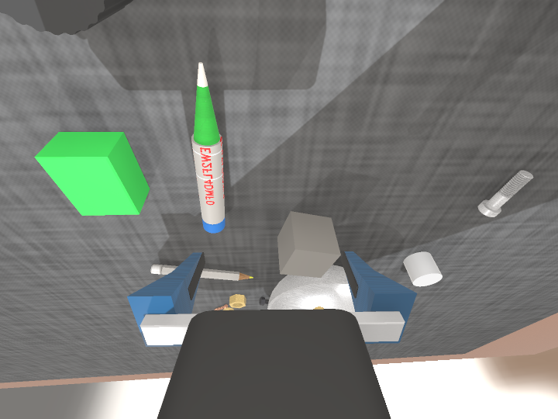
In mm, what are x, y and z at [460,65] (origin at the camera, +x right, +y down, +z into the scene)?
(81, -64, 114)

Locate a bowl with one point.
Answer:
(313, 293)

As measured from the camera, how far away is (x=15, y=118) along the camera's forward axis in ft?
0.39

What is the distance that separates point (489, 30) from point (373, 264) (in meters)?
0.19

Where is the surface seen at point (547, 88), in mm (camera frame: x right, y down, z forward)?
(131, -59, 124)

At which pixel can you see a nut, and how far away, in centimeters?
[237, 301], 26.8 centimeters

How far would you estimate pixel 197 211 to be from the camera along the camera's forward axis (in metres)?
0.17

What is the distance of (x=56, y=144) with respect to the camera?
0.385 ft

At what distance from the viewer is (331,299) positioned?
270mm

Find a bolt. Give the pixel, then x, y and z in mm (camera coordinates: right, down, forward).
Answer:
(504, 194), at (149, -10, 167)

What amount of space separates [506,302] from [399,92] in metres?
0.38

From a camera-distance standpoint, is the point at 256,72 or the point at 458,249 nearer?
the point at 256,72

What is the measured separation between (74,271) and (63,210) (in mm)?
84

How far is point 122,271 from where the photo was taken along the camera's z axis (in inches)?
8.89

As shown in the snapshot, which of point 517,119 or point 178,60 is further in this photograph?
point 517,119

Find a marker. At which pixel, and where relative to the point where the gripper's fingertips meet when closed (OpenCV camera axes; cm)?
(208, 158), offset (-3.2, -5.2, -1.9)

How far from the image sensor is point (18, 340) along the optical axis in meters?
0.34

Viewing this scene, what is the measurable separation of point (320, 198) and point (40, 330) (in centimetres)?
38.8

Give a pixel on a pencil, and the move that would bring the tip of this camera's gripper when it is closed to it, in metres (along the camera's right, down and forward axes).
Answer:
(205, 272), offset (-0.062, 0.029, 0.082)

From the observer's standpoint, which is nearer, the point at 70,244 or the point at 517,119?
the point at 517,119

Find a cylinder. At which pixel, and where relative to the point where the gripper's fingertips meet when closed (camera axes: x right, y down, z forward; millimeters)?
(422,269), offset (128, 26, 78)

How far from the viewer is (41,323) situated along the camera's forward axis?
0.982 ft

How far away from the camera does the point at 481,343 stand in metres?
0.51
